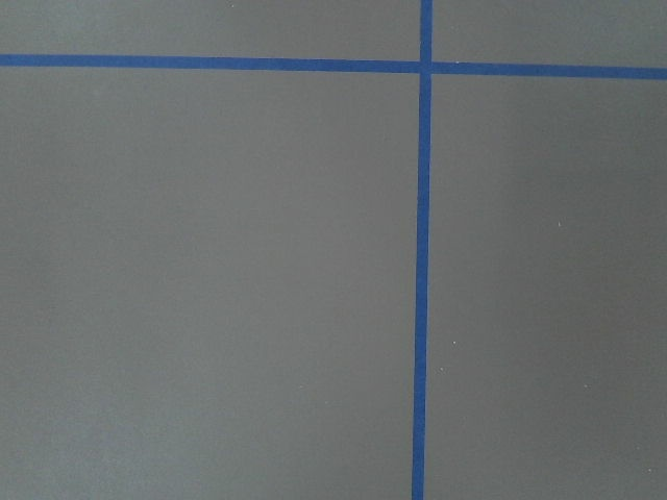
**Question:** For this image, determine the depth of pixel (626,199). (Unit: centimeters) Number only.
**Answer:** 40.5

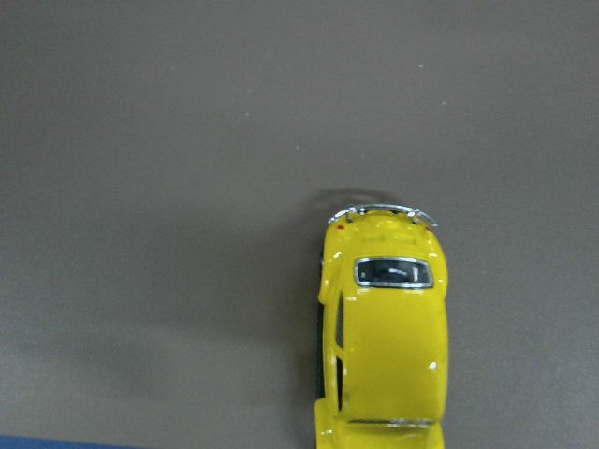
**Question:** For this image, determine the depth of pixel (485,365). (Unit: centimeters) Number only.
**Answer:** 17.8

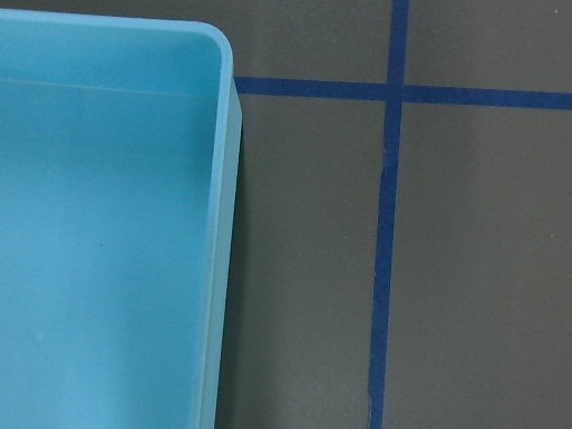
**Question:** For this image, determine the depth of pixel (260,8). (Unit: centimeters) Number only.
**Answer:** 31.6

